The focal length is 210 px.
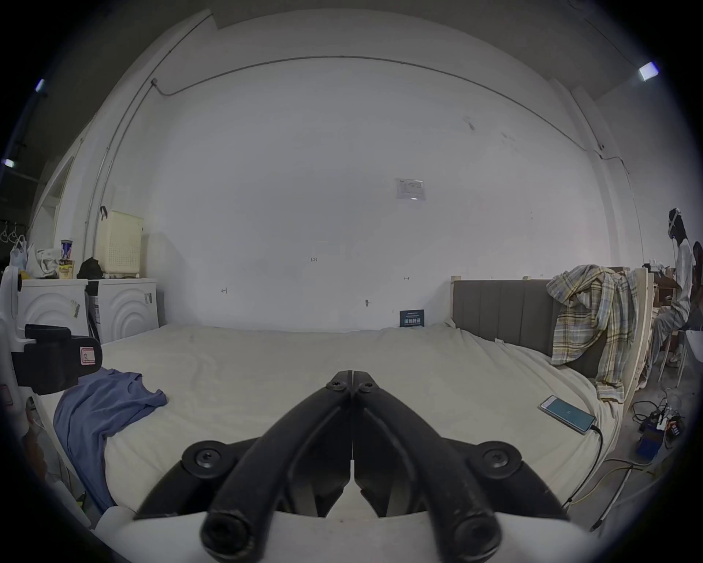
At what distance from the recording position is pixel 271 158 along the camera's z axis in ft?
4.21

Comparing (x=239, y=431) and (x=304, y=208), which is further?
(x=304, y=208)

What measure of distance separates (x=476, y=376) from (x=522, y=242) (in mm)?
1544

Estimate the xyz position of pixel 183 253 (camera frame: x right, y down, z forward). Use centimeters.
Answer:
(-127.6, -21.5, 124.1)

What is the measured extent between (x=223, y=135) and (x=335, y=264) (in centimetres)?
148.5

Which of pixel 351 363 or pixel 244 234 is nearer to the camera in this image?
pixel 351 363

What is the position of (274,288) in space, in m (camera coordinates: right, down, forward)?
(-0.500, 0.044, 1.288)

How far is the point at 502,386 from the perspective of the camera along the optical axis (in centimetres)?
44.9

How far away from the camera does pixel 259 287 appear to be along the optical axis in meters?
1.28

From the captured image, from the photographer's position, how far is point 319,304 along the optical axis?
1.31m

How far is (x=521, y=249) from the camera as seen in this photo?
140.4 cm

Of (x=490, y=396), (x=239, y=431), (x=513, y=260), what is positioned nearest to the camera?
(x=239, y=431)

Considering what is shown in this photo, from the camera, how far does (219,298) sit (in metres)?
1.26

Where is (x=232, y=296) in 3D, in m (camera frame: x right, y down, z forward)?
(-0.808, 0.099, 1.269)

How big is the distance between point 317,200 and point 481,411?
4.502 ft

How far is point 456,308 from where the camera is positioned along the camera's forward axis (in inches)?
47.75

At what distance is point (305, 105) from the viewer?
1.29 meters

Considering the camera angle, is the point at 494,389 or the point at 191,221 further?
the point at 191,221

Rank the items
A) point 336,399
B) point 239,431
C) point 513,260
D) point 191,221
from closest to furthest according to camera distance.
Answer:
1. point 336,399
2. point 239,431
3. point 191,221
4. point 513,260

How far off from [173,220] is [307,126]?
1310mm

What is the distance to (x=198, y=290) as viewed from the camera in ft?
4.10

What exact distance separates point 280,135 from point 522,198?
2.17m

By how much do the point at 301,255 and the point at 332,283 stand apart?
0.885ft
